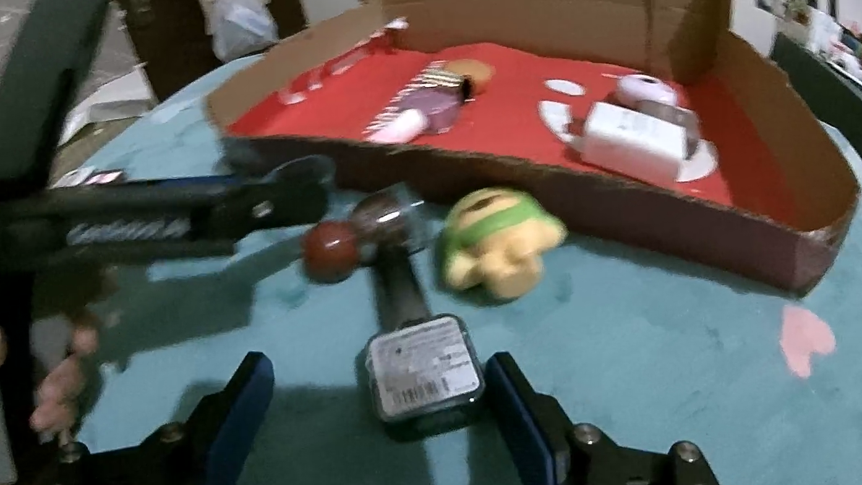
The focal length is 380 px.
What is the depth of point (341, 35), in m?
0.305
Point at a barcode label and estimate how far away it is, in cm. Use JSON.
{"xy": [425, 376], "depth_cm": 10.7}
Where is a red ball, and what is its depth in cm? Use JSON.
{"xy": [331, 248], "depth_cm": 15.4}
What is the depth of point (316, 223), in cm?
15.9
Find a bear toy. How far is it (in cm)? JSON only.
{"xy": [495, 239], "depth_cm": 12.8}
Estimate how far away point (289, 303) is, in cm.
16.3
